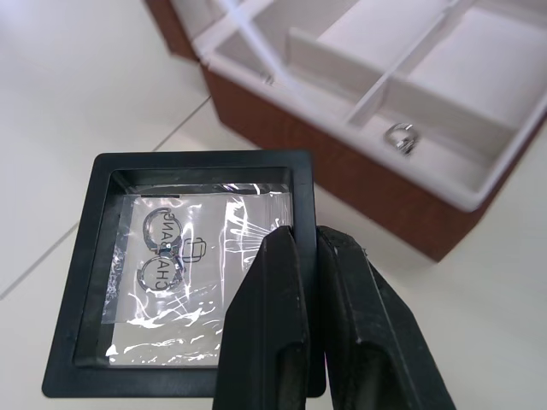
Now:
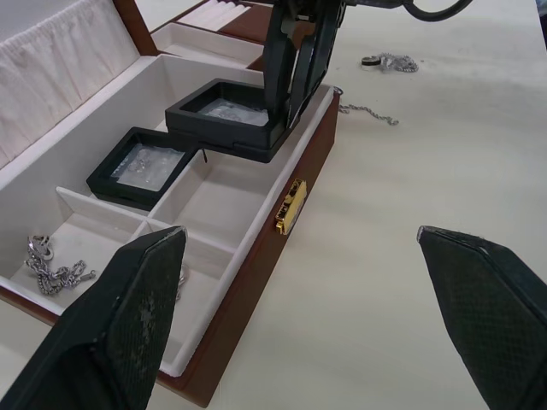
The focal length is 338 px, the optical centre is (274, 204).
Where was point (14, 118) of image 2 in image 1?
out of view
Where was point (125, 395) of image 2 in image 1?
on the gripper
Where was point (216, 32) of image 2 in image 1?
out of view
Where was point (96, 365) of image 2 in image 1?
on the gripper
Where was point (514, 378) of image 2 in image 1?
on the gripper
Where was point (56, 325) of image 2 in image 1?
on the gripper
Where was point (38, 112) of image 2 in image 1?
out of view
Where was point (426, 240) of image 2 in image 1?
on the gripper
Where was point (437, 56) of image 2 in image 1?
out of view
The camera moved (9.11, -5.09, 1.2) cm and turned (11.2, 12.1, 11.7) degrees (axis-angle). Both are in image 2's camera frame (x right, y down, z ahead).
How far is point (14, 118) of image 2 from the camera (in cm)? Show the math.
Match in image 1: out of view, so can't triangulate
Depth ≈ 23.1 cm
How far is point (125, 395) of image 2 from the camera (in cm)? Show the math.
Match in image 1: it moves with the camera, so can't triangulate
Depth ≈ 6.1 cm
